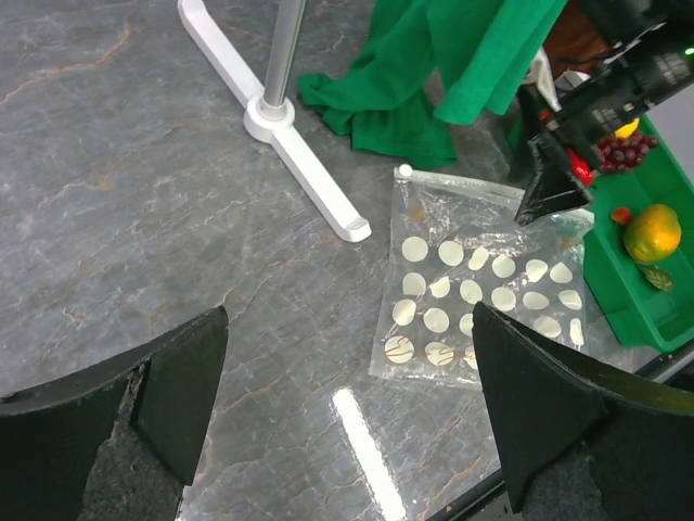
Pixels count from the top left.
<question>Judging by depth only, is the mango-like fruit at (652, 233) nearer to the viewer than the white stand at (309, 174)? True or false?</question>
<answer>false</answer>
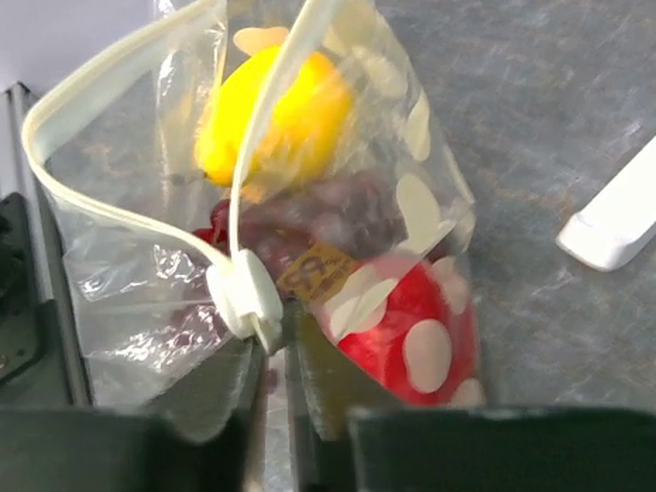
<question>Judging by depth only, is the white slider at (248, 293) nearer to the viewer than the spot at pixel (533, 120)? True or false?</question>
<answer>true</answer>
